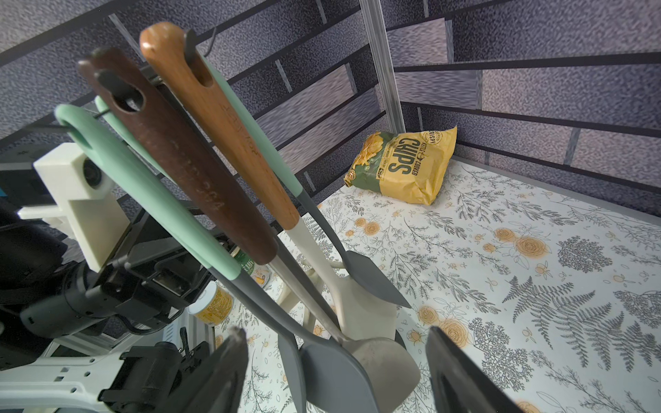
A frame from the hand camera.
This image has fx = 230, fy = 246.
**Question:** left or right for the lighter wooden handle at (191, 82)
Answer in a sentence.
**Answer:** The lateral correction needed for the lighter wooden handle at (191, 82) is to the left.

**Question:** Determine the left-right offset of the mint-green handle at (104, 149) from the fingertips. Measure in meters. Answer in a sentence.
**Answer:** The left/right gap between the gripper fingers and the mint-green handle at (104, 149) measures 0.097 m left.

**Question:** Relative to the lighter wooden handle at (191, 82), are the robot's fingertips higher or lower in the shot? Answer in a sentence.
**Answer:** In the shot, the robot's fingertips appear lower than the lighter wooden handle at (191, 82).

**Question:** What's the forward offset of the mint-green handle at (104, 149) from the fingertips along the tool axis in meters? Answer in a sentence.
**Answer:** The forward offset of the mint-green handle at (104, 149) from the gripper's fingertips along the gripper's axis is 0.033 m.

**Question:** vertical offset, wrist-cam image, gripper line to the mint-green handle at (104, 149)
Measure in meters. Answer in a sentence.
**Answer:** In the gripper's own frame, the mint-green handle at (104, 149)'s up/down displacement from the approach line is 0.065 m up.

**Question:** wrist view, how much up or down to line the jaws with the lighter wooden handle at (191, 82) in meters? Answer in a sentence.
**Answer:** Viewed through the wrist-mounted camera, the lighter wooden handle at (191, 82) is displaced vertically from the gripper's boresight by 0.089 m up.

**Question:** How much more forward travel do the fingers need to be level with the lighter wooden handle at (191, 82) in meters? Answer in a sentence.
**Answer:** Projected onto the approach axis, the distance from the fingertips to the lighter wooden handle at (191, 82) comes to 0.050 m.

